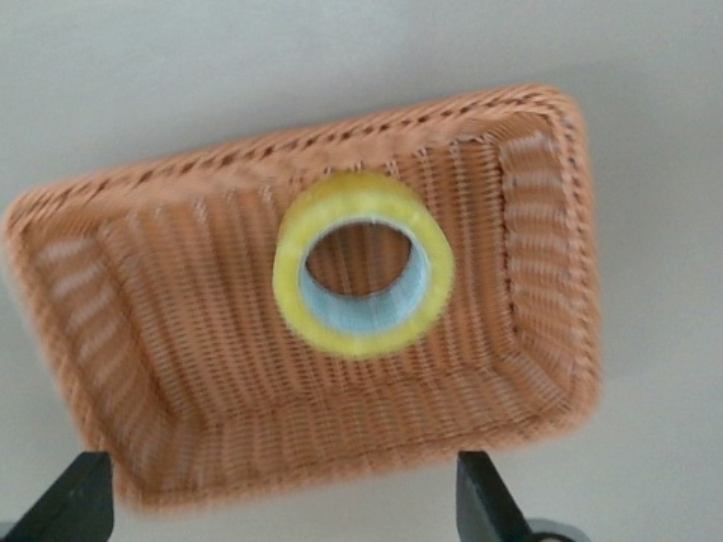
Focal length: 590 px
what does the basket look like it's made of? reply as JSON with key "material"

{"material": "woven wicker or wicker-like plastic"}

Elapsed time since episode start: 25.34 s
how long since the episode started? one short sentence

It has been 25.34 s since the episode started.

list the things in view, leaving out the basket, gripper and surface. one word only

Tape

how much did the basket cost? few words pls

Can't tell from a photo

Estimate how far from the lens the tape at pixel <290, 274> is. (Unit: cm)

35.9cm

